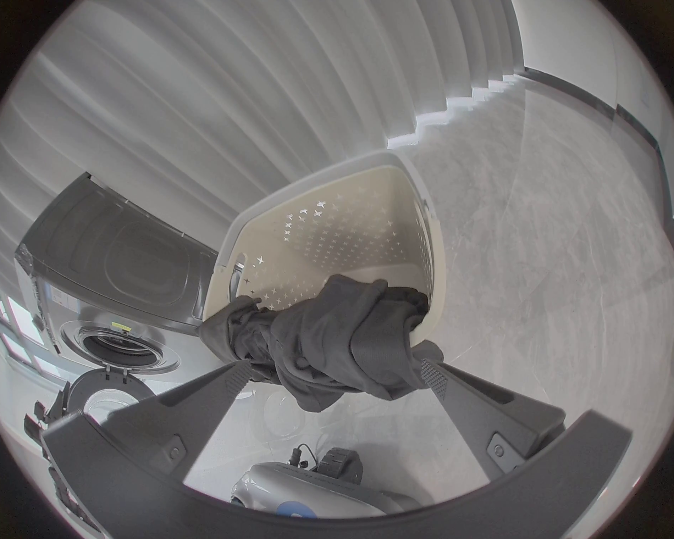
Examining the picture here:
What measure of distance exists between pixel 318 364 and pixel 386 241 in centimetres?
32.2

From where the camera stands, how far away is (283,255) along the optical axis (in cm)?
46.5

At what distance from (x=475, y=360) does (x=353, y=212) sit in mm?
423

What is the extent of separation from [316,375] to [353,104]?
0.809m

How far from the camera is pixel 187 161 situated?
1.452ft

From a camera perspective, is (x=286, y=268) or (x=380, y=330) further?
(x=286, y=268)

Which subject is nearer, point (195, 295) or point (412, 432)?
point (412, 432)

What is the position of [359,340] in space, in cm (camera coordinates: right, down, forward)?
(1.7, 5.4, 13.3)

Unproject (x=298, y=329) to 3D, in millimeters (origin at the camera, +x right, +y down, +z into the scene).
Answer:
(-42, 66, 195)

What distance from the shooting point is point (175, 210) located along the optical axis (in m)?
0.528

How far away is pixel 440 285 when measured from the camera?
0.409 feet

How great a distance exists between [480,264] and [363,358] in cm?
45.3

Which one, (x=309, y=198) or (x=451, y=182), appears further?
(x=451, y=182)

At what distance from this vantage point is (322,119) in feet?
1.769

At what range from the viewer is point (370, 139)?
662 mm

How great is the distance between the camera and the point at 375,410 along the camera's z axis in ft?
1.283

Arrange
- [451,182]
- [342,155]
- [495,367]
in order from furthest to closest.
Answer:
1. [342,155]
2. [451,182]
3. [495,367]

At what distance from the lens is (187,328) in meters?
0.410

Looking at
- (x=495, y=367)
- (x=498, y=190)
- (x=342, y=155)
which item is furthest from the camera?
(x=342, y=155)

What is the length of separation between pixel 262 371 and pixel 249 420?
559 millimetres

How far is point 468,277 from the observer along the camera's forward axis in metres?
0.408

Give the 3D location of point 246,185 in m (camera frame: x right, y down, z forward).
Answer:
(-0.357, -0.332, 0.642)

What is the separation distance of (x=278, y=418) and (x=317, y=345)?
0.567 meters
